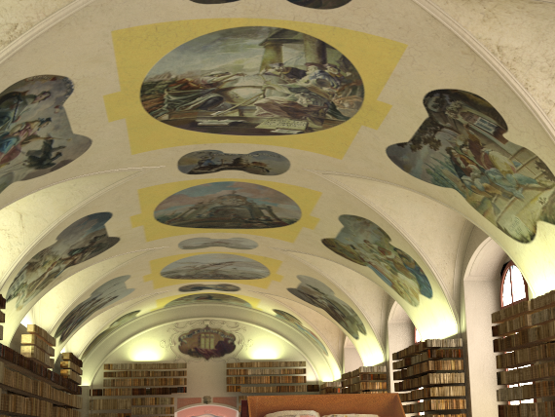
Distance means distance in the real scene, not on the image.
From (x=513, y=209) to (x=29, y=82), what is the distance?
8.48m

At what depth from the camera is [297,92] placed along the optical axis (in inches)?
591

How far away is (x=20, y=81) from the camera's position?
41.0 ft

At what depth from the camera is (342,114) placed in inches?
615

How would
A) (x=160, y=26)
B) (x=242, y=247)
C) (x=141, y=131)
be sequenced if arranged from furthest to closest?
(x=242, y=247), (x=141, y=131), (x=160, y=26)

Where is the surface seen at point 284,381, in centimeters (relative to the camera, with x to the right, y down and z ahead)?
(31, 734, 3639)

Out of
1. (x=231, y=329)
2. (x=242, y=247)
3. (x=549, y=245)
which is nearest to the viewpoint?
(x=549, y=245)

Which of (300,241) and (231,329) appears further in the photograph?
(231,329)

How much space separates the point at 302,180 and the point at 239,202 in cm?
279

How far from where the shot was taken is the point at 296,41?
1317 centimetres

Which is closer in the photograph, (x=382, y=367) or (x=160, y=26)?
(x=160, y=26)

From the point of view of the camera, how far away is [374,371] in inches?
1091

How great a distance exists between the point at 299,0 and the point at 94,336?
83.5ft

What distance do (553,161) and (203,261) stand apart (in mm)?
17289

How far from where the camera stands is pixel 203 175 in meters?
19.7

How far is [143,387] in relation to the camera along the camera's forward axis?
3649 centimetres

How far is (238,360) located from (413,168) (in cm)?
2214

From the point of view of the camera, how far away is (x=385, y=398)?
6.93m

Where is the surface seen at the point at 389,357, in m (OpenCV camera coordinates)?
(3.68, 4.86, 27.92)

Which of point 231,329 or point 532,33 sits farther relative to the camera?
point 231,329

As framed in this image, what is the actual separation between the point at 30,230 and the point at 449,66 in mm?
10566

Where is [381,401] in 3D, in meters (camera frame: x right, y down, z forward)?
(0.84, 1.57, 6.90)

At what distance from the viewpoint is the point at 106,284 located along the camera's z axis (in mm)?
28017
